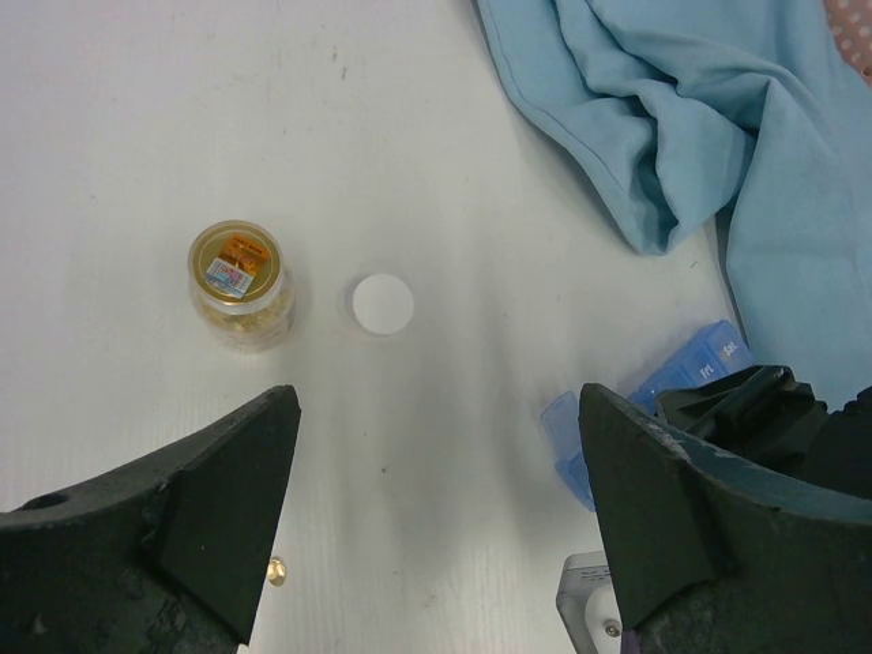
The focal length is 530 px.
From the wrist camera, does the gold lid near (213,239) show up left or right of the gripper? left
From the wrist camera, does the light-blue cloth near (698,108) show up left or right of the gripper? right
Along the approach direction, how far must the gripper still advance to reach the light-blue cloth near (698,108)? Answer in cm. ~28.1 centimeters
